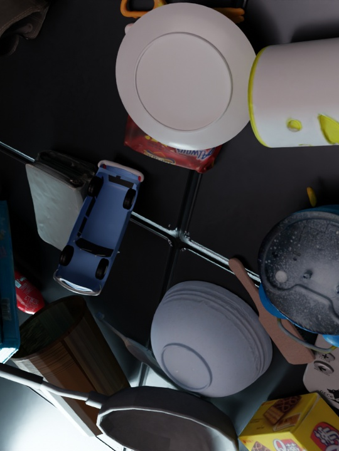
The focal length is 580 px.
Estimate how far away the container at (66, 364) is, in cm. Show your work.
Opposite edges: (69, 296), (95, 435)
Physical span across the line of sight ≈ 20.6 cm
Span in the image = √((95 - 69)² + (435 - 296)²) = 141 px
Depth = focal length × physical span / span in the image = 580 × 20.6 / 141 = 84.7 cm
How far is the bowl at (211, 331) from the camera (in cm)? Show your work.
Opposite edges: (150, 338), (270, 339)
Physical span across the line of sight ≈ 14.3 cm
Span in the image = √((270 - 150)² + (339 - 338)²) = 120 px
Depth = focal length × physical span / span in the image = 580 × 14.3 / 120 = 69.1 cm
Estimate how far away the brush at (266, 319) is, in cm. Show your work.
Opposite edges: (229, 259), (304, 363)
Physical span across the line of sight ≈ 14.1 cm
Span in the image = √((304 - 229)² + (363 - 259)²) = 128 px
Depth = focal length × physical span / span in the image = 580 × 14.1 / 128 = 63.9 cm
